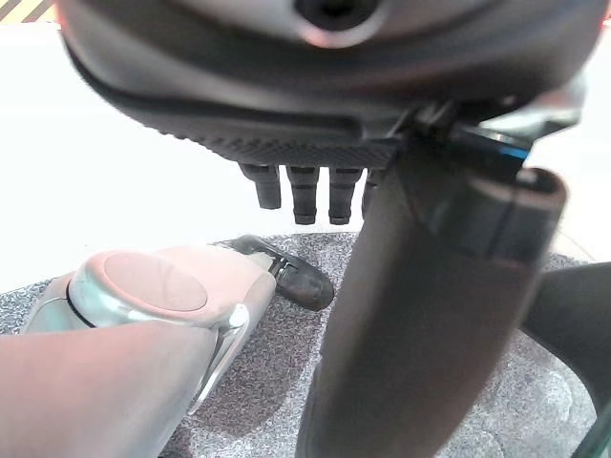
Out of the surface at 397,295 and the surface at 64,375, which is closer in?
Answer: surface at 397,295
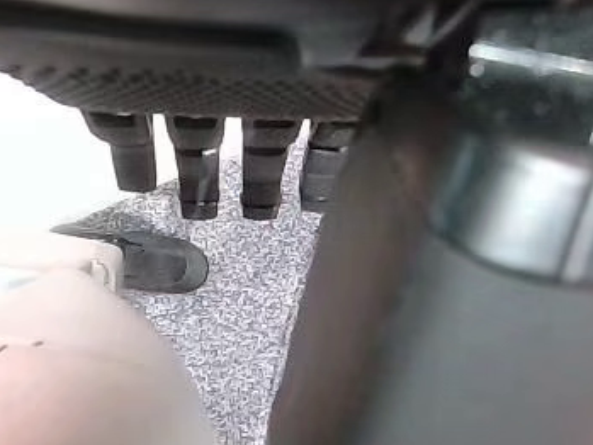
Out of the surface at 272,72 and the surface at 240,374, which is closer in?
Answer: surface at 272,72
